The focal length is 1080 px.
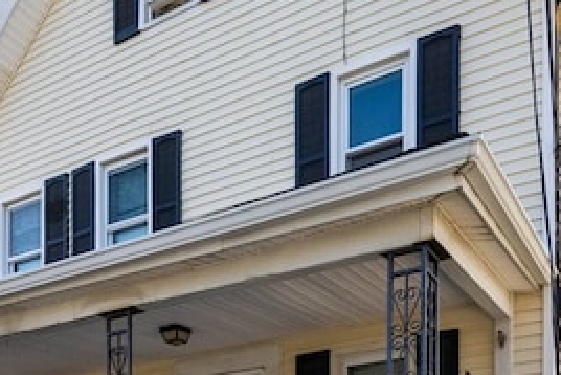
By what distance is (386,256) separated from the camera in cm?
629

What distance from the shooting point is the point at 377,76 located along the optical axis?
930 cm

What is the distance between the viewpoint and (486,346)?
322 inches

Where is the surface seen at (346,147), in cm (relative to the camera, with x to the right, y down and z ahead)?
(56, -34, 930)

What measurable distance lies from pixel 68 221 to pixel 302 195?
5611 millimetres

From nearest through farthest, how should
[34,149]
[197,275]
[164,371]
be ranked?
[197,275], [164,371], [34,149]

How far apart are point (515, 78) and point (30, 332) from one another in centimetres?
422

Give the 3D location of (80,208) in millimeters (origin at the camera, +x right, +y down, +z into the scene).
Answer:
(-2101, 220, 11262)

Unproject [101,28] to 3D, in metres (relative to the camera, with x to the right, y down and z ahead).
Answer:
(-1.93, -1.72, 11.50)

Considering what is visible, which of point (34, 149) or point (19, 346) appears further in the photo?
point (34, 149)

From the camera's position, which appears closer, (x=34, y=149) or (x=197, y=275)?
(x=197, y=275)

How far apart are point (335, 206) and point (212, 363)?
12.7 ft

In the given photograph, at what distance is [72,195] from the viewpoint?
1139cm

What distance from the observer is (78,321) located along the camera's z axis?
26.6ft

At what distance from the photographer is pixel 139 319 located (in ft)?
27.4

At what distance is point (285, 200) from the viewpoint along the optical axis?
6368 mm

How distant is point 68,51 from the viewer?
38.7 feet

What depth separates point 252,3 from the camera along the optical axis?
33.5ft

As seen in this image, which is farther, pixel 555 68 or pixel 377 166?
pixel 555 68

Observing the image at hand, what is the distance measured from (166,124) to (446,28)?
3167 mm

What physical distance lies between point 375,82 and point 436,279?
338 cm

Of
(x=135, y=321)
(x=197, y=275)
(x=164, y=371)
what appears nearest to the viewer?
(x=197, y=275)

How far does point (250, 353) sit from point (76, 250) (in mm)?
2766
